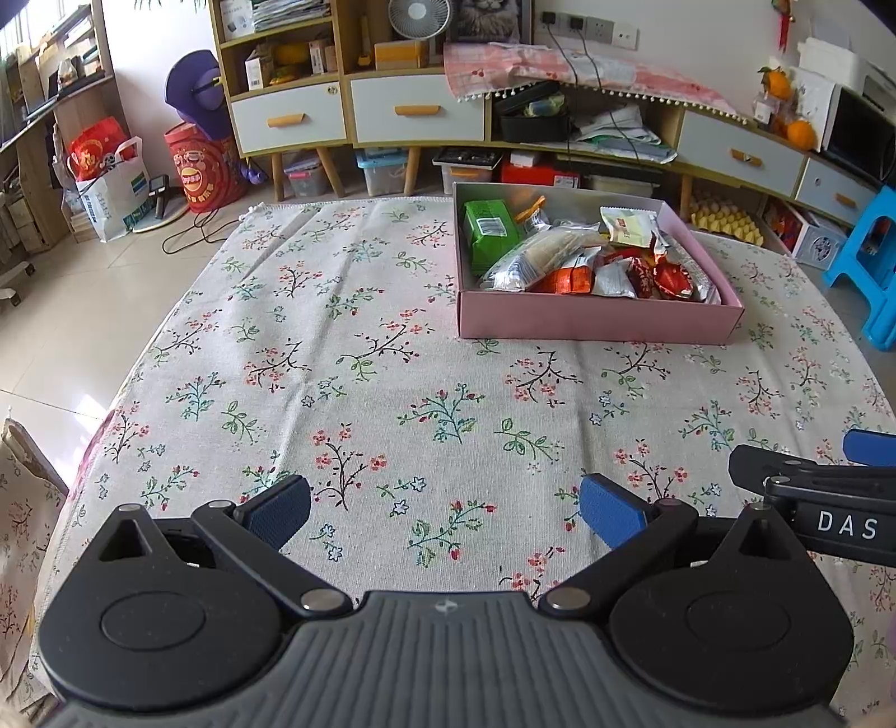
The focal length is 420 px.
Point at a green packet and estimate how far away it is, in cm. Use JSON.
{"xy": [490, 228], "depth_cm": 34.1}
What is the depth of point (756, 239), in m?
1.024
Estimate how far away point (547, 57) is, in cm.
82.2
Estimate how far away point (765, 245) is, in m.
1.047
